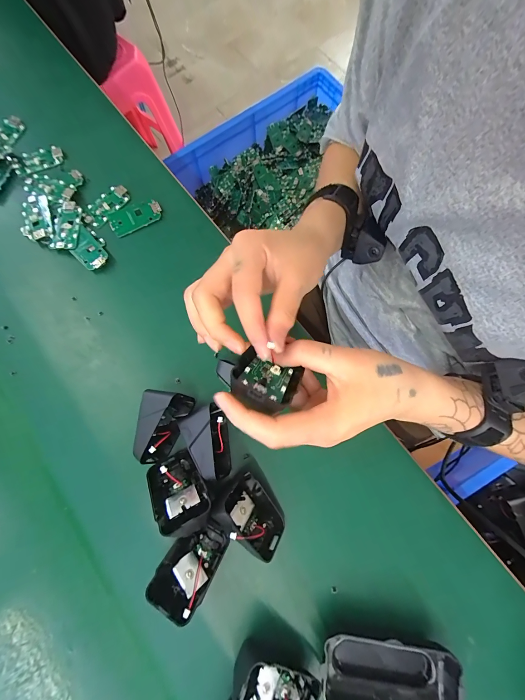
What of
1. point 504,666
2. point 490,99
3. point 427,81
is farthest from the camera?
point 504,666

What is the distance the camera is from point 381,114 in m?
0.234

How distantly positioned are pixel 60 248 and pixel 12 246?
67mm

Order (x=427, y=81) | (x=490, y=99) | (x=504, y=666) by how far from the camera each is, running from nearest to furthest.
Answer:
1. (x=490, y=99)
2. (x=427, y=81)
3. (x=504, y=666)

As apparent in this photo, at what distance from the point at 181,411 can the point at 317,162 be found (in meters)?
0.779

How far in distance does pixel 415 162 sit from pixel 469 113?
4.3 cm

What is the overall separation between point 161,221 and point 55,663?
458 millimetres

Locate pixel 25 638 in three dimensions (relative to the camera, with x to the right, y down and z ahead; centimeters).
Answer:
(-21.5, 26.1, 25.6)

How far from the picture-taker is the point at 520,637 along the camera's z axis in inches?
10.22

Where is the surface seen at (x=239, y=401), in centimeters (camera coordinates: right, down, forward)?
(-1.5, 3.2, 17.7)

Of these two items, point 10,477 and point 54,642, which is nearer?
point 54,642

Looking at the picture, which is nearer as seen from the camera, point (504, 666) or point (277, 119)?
point (504, 666)

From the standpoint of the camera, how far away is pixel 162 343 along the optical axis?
0.338 m

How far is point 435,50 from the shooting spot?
0.169m

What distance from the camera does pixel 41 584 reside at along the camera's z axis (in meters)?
0.265

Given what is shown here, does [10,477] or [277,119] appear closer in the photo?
[10,477]

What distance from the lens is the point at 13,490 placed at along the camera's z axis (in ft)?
0.956

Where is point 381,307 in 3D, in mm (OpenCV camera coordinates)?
(149, -53, 353)

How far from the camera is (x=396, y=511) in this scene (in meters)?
0.304

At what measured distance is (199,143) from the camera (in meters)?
0.692

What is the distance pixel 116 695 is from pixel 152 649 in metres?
0.042

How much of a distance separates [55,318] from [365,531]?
41.1cm

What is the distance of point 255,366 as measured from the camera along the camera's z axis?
0.202m
